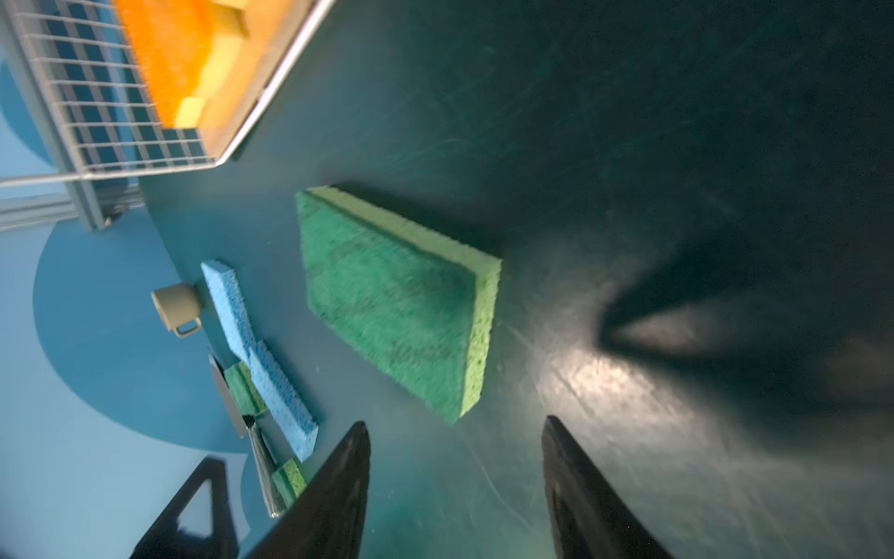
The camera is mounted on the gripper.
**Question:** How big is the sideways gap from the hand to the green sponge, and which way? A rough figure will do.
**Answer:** 1 inch to the left

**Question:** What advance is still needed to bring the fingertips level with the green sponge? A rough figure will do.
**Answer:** ~2 inches

